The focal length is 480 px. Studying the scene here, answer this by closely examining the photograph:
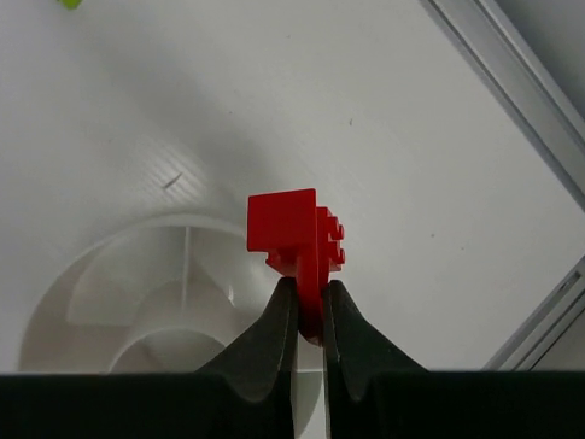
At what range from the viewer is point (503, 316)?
14.49 inches

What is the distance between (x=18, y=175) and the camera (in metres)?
0.302

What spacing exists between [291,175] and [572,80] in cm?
23.1

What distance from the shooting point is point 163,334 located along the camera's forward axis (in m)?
0.217

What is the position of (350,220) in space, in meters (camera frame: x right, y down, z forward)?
(0.042, 0.000, 0.340)

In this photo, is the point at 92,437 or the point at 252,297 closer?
the point at 92,437

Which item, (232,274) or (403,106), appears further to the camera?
(403,106)

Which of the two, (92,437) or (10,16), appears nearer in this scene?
(92,437)

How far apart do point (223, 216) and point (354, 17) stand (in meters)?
0.164

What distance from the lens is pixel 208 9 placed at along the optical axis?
0.310m

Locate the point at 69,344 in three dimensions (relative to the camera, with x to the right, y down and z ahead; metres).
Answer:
(-0.121, 0.068, 0.263)

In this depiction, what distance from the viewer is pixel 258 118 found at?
12.68 inches

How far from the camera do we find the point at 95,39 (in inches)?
11.86

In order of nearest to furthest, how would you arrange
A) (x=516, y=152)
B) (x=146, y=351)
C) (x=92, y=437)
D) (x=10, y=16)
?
(x=92, y=437) → (x=146, y=351) → (x=10, y=16) → (x=516, y=152)

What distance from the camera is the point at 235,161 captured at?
0.322 m

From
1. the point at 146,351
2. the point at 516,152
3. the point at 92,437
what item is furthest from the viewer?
the point at 516,152

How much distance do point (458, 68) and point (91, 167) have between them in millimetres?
264

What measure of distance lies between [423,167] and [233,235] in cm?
14.7

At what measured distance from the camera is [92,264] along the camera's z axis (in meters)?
0.297

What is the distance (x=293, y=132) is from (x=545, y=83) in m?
0.201

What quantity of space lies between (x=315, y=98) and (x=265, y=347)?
0.259 metres

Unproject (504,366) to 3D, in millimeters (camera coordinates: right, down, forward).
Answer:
(174, 120, 377)

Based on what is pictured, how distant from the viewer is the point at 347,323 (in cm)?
10.5
